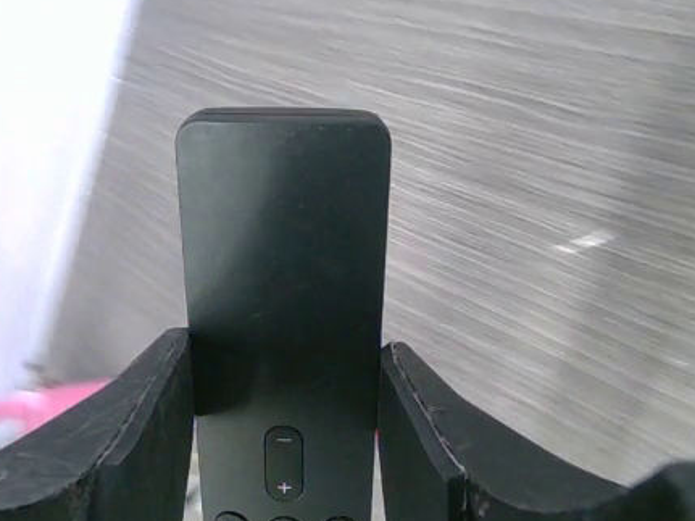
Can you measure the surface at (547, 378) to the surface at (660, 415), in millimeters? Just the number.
47

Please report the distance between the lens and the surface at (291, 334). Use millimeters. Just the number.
136

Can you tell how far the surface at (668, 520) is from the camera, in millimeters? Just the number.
40

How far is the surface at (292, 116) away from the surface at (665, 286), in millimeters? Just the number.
212

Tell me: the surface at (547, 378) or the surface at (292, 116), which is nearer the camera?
surface at (292, 116)

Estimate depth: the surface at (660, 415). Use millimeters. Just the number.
279

